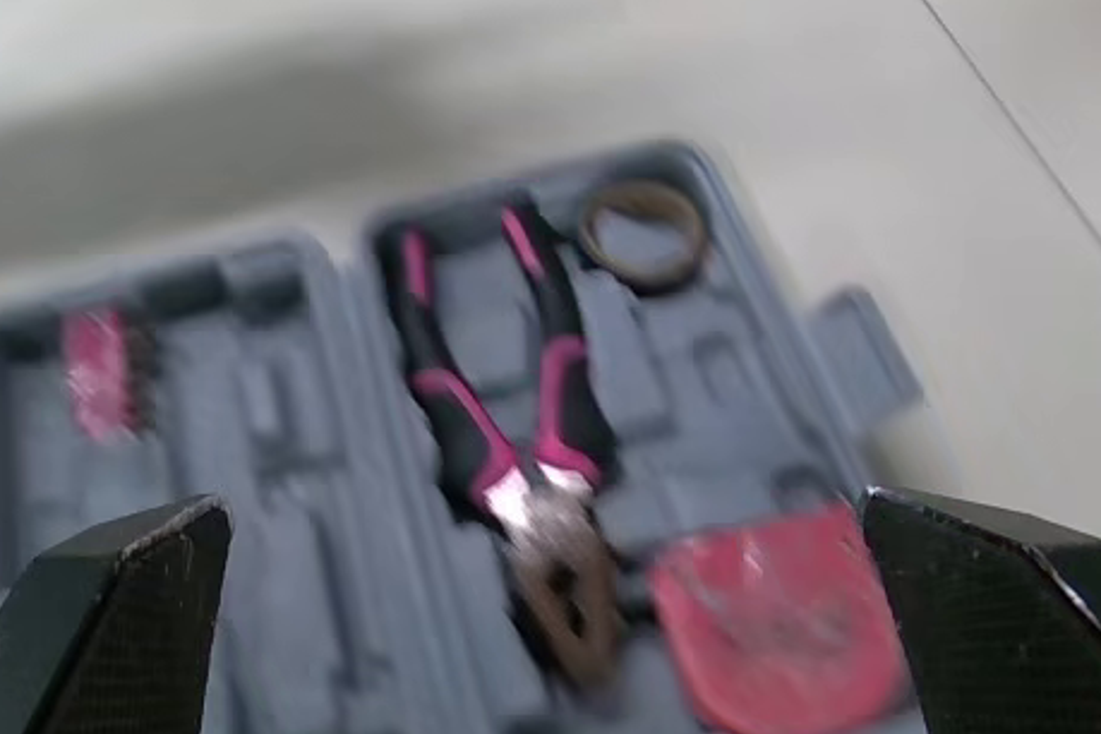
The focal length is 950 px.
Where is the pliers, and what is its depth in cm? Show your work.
Pixel: (540, 512)
Edge pixels: (440, 473), (609, 427)
Apparent size = √((609 - 440)² + (473 - 427)²) = 175 px
Actual size ≈ 5.0 cm
Distance = focal length × actual size / apparent size = 950 × 5.0 / 175 = 27.1 cm
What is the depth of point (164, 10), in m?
0.386
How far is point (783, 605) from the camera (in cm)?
23.5
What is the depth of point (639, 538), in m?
0.252
